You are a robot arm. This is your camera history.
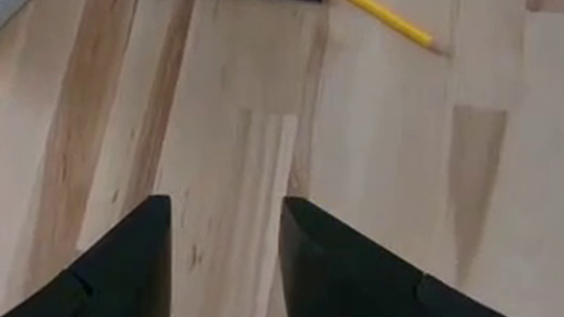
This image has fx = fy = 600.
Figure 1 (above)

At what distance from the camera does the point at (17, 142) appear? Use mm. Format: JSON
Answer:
{"answer_mm": 418}
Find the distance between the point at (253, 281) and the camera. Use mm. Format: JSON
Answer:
{"answer_mm": 382}
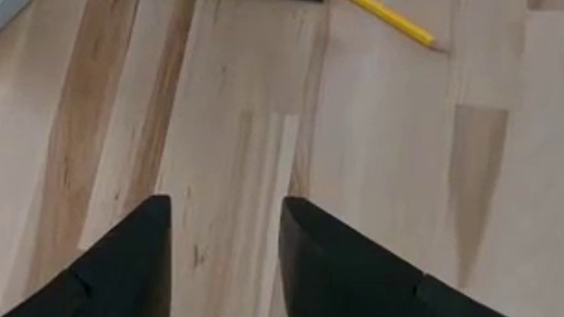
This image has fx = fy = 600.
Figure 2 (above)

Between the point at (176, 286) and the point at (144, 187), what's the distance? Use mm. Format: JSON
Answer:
{"answer_mm": 70}
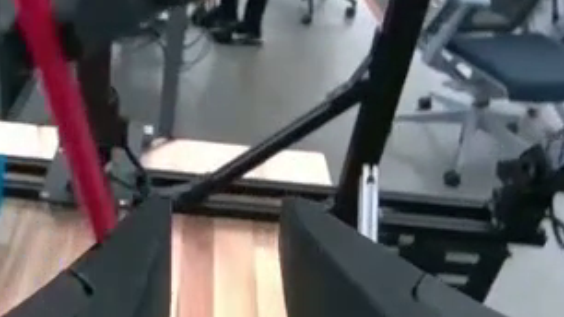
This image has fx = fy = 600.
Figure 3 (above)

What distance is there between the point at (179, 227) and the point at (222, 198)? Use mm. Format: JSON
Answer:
{"answer_mm": 80}
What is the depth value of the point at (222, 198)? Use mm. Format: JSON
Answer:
{"answer_mm": 862}
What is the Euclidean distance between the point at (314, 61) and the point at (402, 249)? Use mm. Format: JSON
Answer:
{"answer_mm": 2604}
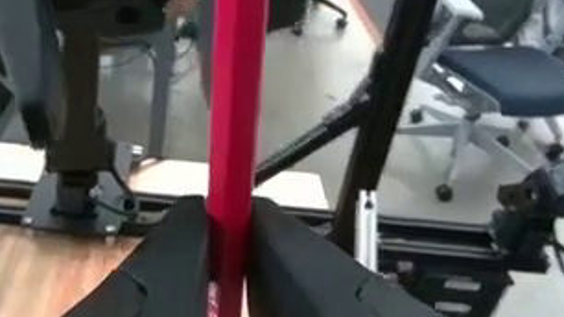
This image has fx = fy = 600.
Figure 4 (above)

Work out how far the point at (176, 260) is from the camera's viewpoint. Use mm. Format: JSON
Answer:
{"answer_mm": 78}
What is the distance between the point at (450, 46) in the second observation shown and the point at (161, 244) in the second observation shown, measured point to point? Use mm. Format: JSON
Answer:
{"answer_mm": 361}
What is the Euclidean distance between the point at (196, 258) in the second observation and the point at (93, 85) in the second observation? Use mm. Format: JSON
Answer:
{"answer_mm": 150}
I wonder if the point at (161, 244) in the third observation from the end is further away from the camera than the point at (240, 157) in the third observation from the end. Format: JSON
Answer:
{"answer": false}
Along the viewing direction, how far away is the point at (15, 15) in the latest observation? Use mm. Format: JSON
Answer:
{"answer_mm": 117}
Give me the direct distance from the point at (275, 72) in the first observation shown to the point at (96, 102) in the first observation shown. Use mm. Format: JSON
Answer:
{"answer_mm": 132}
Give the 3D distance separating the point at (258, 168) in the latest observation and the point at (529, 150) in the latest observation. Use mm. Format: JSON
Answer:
{"answer_mm": 2498}
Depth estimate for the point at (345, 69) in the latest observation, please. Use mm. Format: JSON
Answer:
{"answer_mm": 3485}
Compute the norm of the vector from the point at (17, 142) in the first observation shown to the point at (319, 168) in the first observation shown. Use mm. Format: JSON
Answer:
{"answer_mm": 220}
